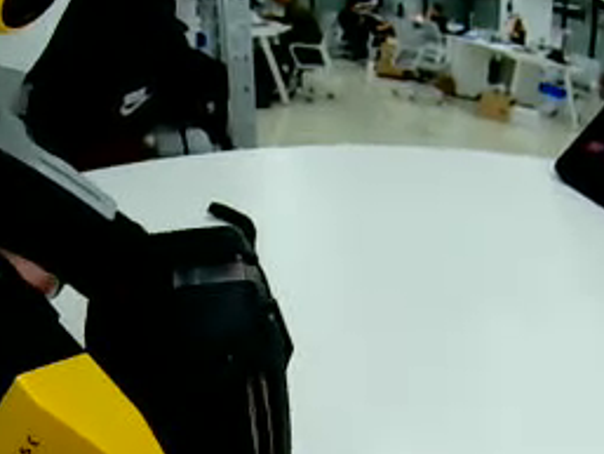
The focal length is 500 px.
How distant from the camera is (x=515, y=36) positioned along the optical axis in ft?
15.899

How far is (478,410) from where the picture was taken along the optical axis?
195 mm

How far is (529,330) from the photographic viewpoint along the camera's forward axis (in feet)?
0.813

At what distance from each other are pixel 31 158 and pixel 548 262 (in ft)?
1.035

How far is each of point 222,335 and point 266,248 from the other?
0.215 m

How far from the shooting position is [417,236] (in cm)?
34.3

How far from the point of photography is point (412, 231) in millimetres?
349

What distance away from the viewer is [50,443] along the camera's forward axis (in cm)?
6.5

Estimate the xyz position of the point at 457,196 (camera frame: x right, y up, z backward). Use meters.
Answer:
(0.132, 0.031, -0.414)

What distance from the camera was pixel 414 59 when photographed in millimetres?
4847

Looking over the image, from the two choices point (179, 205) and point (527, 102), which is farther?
point (527, 102)

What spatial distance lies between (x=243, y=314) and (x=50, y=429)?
5.7cm

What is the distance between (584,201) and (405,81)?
4.673 meters

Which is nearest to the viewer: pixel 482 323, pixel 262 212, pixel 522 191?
pixel 482 323

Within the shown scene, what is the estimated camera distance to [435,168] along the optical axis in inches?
18.88

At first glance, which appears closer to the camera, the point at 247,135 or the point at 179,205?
the point at 179,205

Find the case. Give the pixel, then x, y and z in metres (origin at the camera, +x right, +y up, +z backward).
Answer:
(219, 391), at (-0.018, -0.036, -0.104)

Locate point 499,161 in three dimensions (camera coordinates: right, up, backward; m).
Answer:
(0.216, 0.082, -0.519)
